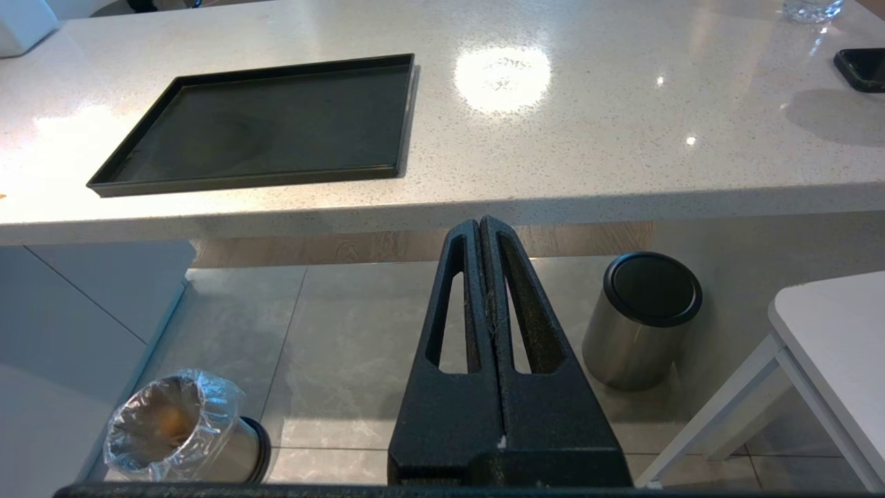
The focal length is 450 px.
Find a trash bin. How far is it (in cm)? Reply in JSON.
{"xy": [650, 296], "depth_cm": 94.7}
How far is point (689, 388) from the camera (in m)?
1.07
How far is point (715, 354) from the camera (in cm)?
94.9
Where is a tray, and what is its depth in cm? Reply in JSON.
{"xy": [287, 125], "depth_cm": 55.1}
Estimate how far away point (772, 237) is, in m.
0.75
